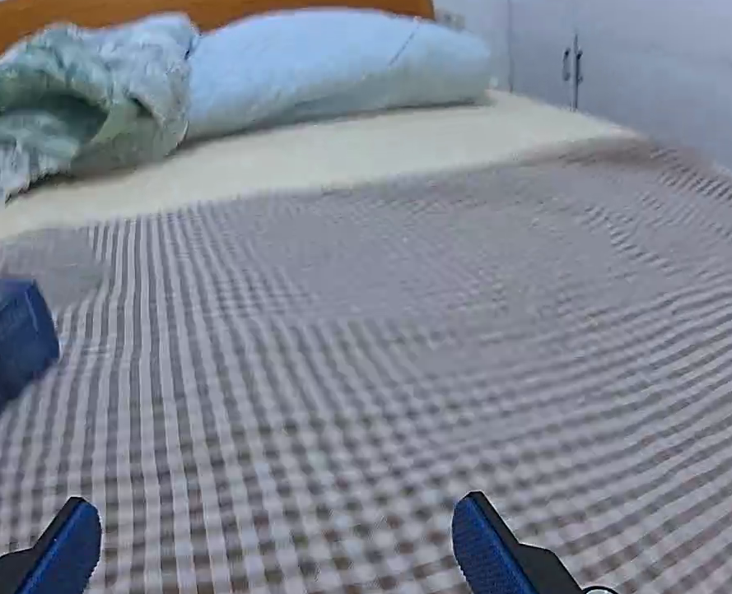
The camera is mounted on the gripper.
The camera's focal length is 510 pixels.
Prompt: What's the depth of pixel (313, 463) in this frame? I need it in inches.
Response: approximately 9.2 in

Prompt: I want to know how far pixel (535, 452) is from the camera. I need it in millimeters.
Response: approximately 241 mm

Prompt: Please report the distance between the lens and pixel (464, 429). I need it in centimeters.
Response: approximately 25.8 cm

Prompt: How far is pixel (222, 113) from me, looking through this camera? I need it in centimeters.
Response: approximately 107.3 cm

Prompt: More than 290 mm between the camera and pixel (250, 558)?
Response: nope

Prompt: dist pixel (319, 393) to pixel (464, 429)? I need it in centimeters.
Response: approximately 8.4 cm

